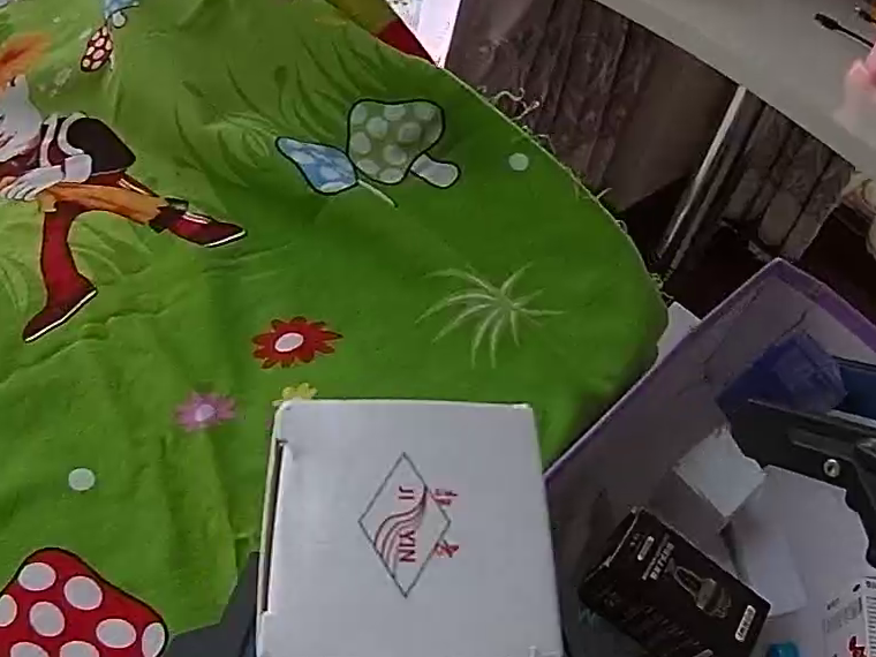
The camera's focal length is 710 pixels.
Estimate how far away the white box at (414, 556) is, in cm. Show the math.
True size ≈ 3.9 cm
Endpoints: (262, 556), (551, 556)
Size in the image = 551 - 262 = 289 px
Distance = focal length × true size / size in the image = 710 × 3.9 / 289 = 9.6 cm
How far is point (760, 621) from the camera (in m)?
0.28
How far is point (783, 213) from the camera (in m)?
1.34
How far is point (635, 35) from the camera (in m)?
1.04
